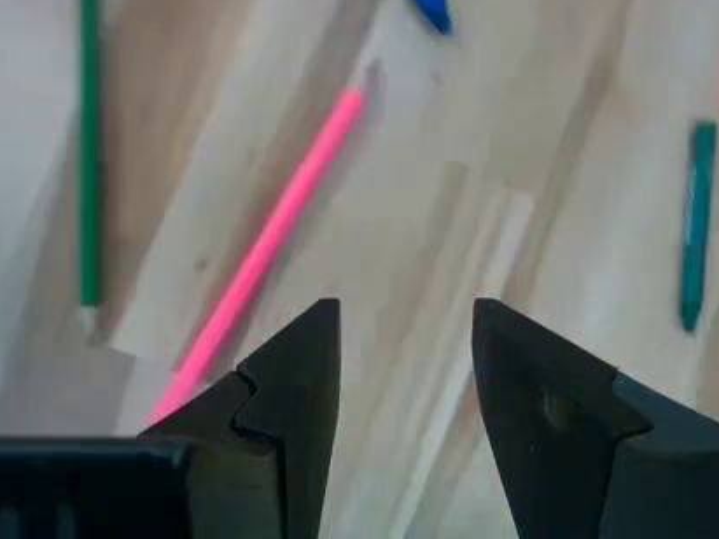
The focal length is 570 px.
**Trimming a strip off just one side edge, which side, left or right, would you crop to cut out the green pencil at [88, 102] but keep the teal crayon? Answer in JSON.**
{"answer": "left"}

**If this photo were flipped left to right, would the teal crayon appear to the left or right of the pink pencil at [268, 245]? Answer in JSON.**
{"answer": "left"}

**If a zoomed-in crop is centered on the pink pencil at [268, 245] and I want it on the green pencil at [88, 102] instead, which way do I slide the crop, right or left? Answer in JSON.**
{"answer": "left"}

